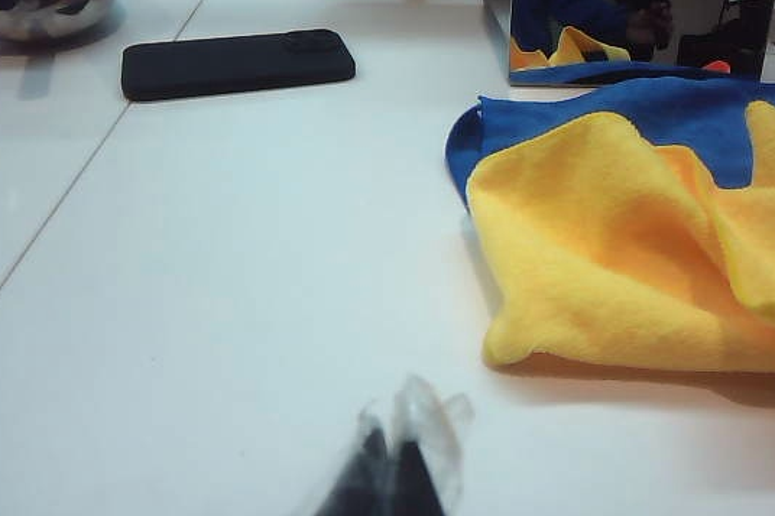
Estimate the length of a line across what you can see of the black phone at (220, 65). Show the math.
Real size ~ 16.0 cm
Endpoints: (121, 74), (350, 55)
Size in the image = sqrt((350 - 121)**2 + (74 - 55)**2) = 230 px
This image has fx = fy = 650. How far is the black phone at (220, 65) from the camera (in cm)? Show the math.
Depth = focal length * real size / size in the image = 650 * 16.0 / 230 = 45.2 cm
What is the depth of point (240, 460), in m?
0.234
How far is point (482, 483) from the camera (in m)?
0.231
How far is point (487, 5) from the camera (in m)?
0.634
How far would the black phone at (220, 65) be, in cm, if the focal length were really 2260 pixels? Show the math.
Depth = focal length * real size / size in the image = 2260 * 16.0 / 230 = 157.2 cm
